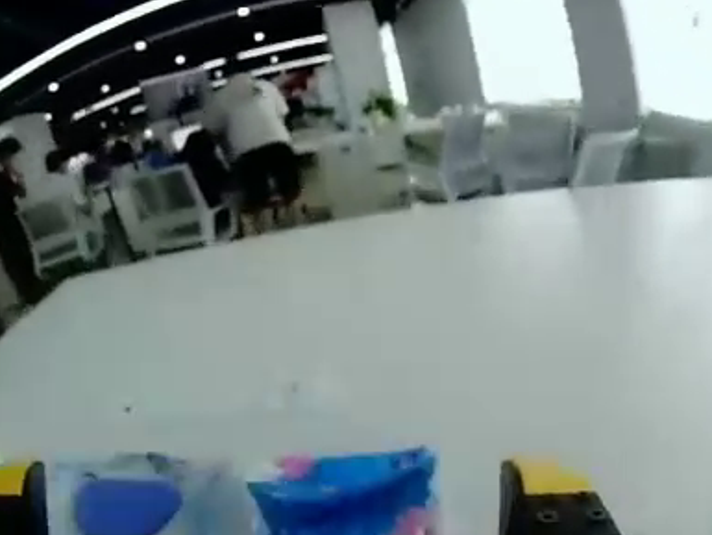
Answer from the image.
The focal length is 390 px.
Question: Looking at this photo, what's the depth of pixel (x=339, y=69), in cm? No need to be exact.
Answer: About 495 centimeters.

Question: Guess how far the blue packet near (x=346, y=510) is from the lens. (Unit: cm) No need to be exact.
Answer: Around 22 centimeters.

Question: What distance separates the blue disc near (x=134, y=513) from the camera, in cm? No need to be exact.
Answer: Depth: 23 centimeters.

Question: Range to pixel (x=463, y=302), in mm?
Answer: Around 504 millimeters.

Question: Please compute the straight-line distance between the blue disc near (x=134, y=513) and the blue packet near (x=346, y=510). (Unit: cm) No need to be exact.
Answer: About 18 centimeters apart.

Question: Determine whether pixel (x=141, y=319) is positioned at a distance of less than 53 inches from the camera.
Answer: Yes.

